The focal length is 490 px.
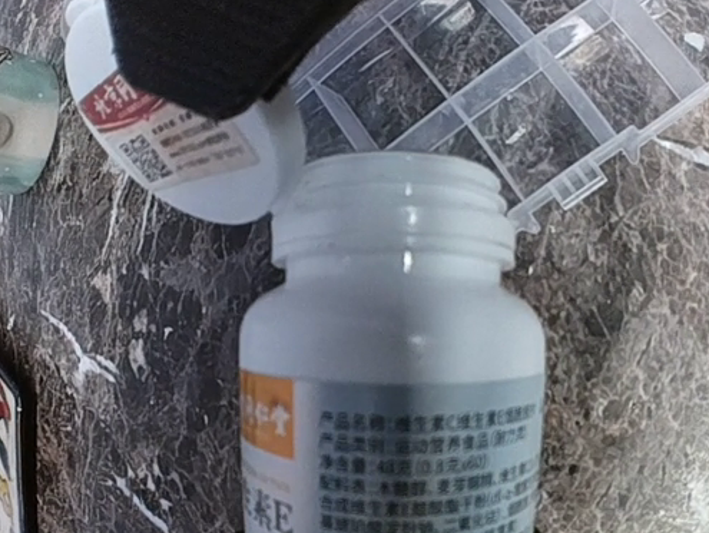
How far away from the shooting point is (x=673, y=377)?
102 millimetres

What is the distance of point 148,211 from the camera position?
0.177m

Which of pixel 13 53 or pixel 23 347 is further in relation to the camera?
pixel 23 347

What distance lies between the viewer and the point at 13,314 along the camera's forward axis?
232mm

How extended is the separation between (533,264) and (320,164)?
0.241 ft

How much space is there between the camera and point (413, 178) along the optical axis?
0.205ft

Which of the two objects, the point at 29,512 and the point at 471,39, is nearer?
the point at 471,39

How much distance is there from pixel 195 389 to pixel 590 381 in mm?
131

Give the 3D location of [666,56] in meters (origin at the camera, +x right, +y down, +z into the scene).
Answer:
(0.079, -0.055, 0.100)

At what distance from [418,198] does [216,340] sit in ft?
0.391

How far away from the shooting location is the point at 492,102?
0.398ft

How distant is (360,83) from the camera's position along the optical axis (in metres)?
0.138

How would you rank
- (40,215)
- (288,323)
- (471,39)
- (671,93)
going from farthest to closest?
(40,215) > (471,39) > (671,93) > (288,323)

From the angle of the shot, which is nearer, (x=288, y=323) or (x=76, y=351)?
(x=288, y=323)

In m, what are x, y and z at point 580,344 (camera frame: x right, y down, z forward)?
(0.056, 0.019, 0.113)

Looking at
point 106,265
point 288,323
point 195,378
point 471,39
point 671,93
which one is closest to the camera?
point 288,323

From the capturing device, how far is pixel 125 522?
0.194 m

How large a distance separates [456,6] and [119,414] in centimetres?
20.0

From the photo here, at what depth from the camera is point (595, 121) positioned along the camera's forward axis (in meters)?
0.110

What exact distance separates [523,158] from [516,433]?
0.264 ft

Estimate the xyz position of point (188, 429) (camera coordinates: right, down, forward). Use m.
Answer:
(-0.063, 0.060, 0.170)

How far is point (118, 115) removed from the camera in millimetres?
64

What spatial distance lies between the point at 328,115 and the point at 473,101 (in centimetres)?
4.3
